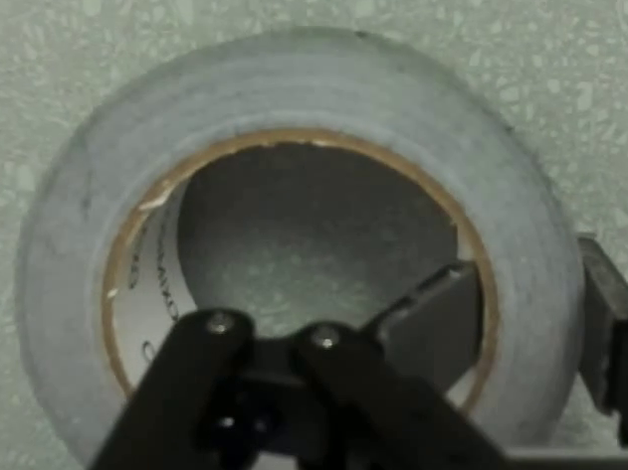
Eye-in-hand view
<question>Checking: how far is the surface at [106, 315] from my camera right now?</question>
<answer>6.2 inches from the camera.</answer>
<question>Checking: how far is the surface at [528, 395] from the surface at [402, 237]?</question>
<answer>About 2.5 inches.</answer>
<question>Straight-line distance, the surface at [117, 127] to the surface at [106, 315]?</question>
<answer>Around 1.6 inches.</answer>
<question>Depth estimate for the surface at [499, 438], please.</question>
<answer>The depth is 3.6 inches.</answer>
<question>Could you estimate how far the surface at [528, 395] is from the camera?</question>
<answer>Roughly 6.0 inches.</answer>
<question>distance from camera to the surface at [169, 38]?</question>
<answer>I'd estimate 7.8 inches.</answer>
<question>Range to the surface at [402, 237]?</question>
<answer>7.9 inches from the camera.</answer>
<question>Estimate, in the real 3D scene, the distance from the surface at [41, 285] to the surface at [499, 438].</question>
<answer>Around 4.1 inches, point to point.</answer>
